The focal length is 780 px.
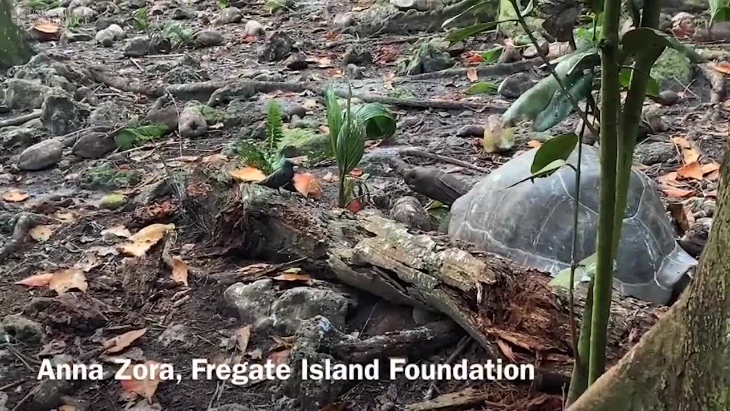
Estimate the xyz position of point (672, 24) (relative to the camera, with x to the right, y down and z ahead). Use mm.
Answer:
(2331, -1375, 5953)

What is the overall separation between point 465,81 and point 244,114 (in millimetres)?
1600

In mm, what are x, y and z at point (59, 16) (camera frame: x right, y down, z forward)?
(-3265, -2017, 8367)

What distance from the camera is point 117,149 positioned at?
14.8 feet

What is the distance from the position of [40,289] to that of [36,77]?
133 inches

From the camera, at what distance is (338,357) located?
217cm

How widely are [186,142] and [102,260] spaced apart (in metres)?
1.63

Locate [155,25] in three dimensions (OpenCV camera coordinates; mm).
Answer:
(-2102, -1804, 7887)

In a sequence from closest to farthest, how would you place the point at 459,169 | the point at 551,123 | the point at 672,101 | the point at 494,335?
the point at 551,123, the point at 494,335, the point at 459,169, the point at 672,101

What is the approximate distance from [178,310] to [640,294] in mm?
1515

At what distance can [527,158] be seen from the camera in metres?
2.81

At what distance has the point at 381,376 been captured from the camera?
7.26 feet

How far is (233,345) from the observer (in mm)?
2436

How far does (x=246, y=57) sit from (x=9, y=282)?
408 centimetres

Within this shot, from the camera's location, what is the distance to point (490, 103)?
4953 millimetres

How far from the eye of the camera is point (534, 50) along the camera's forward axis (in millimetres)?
5840

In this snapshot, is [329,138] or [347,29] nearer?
[329,138]

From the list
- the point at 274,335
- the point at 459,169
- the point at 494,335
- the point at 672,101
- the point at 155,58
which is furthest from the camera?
the point at 155,58

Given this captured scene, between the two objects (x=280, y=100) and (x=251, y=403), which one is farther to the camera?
(x=280, y=100)

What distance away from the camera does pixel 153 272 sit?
289 centimetres

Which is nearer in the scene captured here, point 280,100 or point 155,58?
point 280,100

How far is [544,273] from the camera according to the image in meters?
2.22

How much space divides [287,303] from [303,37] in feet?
16.6
